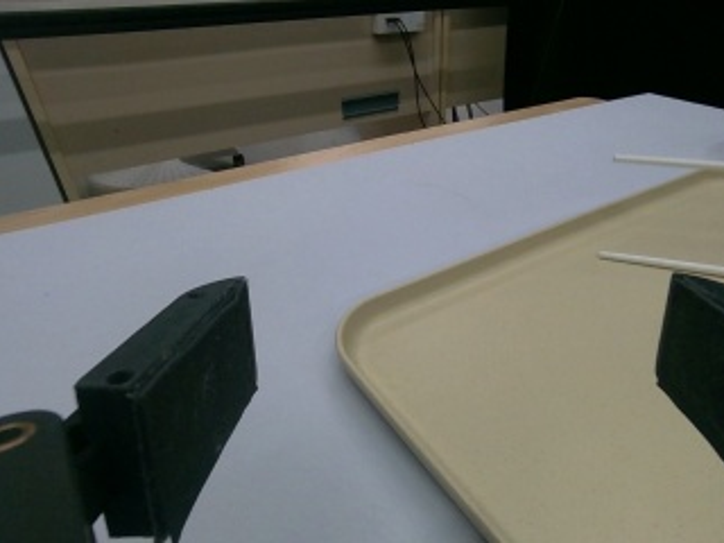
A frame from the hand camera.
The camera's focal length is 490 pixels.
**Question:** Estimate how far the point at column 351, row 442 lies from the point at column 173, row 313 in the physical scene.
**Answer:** 0.126 m.

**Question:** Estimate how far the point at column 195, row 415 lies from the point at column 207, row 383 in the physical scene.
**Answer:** 0.005 m.

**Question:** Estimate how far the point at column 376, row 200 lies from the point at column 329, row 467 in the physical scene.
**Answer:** 0.238 m.

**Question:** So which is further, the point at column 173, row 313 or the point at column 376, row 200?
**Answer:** The point at column 376, row 200.

